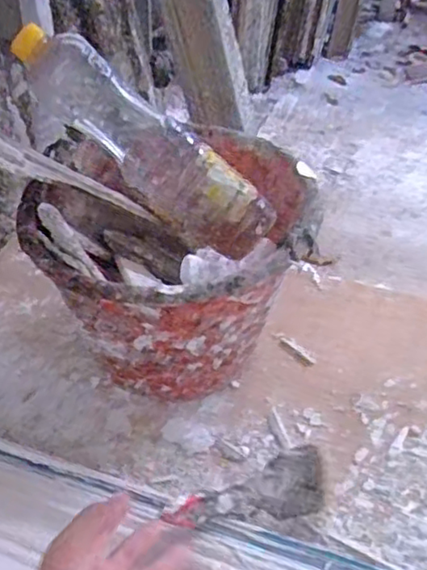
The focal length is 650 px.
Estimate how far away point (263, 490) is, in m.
0.526
